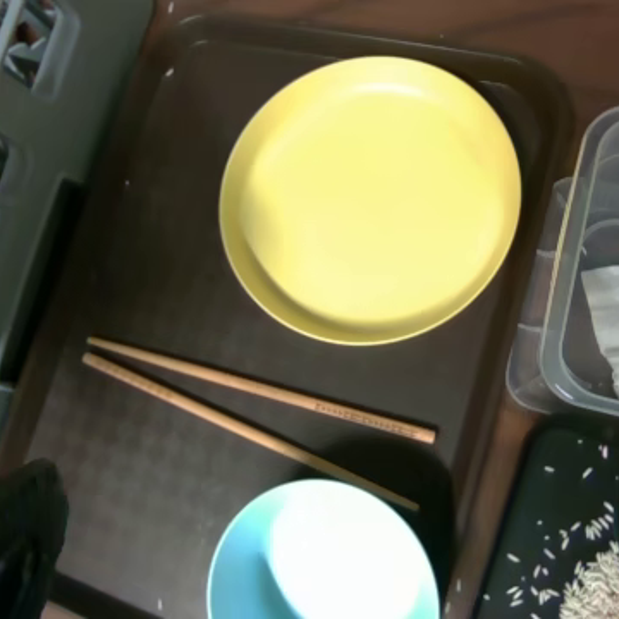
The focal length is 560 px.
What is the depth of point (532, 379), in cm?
31.9
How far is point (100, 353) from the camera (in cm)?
38.1
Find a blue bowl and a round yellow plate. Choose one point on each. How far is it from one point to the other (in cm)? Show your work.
Blue bowl: pixel (275, 582), depth ≈ 32.6 cm
Round yellow plate: pixel (370, 189), depth ≈ 36.1 cm
Difference across the image ≈ 24.4 cm
Depth difference = 36.1 − 32.6 = 3.5 cm
Distance = √(difference across the image² + depth difference²) = √(24.4² + 3.5²) = 24.6 cm
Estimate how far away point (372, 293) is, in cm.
34.8
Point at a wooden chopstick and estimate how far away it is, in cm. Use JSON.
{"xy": [401, 429], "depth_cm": 33.2}
